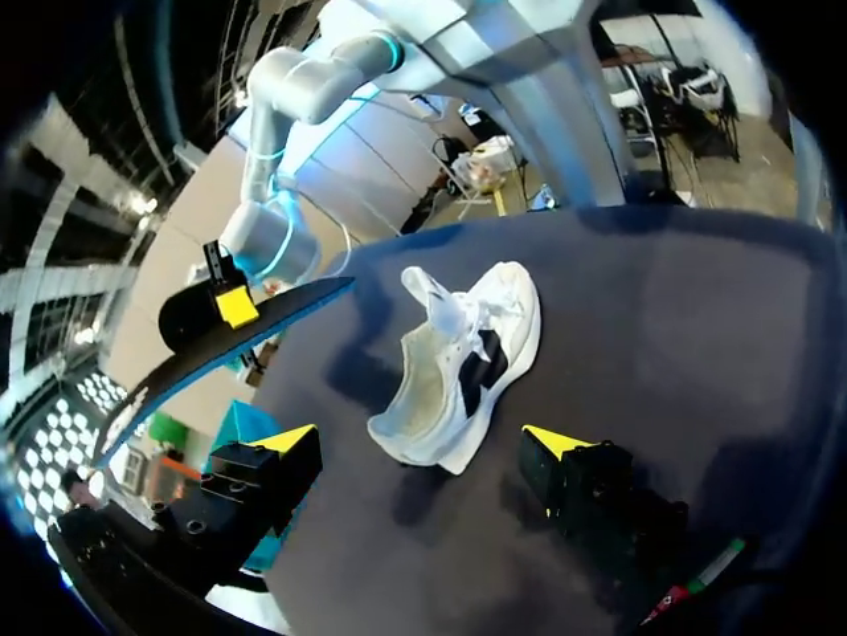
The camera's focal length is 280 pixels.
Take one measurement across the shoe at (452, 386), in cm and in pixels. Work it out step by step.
Actual size ≈ 21.3 cm
Endpoints: (435, 464), (475, 284)
Size in the image = √((475 - 435)² + (464 - 284)²) = 184 px
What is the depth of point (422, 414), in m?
0.301
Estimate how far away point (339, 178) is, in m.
2.115
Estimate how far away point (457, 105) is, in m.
2.082
